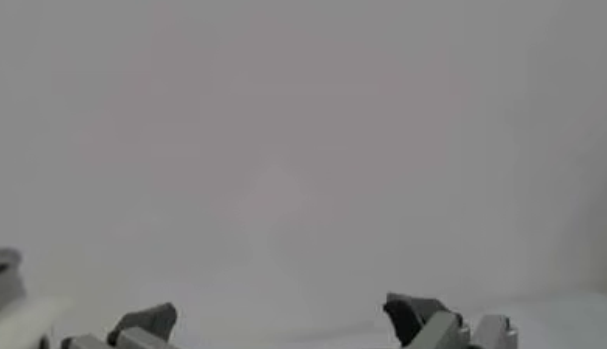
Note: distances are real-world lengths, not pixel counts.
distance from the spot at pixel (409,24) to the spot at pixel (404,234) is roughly 25.2 centimetres
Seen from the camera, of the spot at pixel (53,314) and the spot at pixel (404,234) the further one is the spot at pixel (404,234).
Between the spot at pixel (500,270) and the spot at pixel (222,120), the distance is 39.5 centimetres.
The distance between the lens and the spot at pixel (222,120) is 61.0 centimetres.
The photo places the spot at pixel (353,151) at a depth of 62.7 centimetres.
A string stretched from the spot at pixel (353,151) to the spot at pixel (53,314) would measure 39.3 centimetres.
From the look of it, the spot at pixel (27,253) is 61.7 centimetres from the camera.
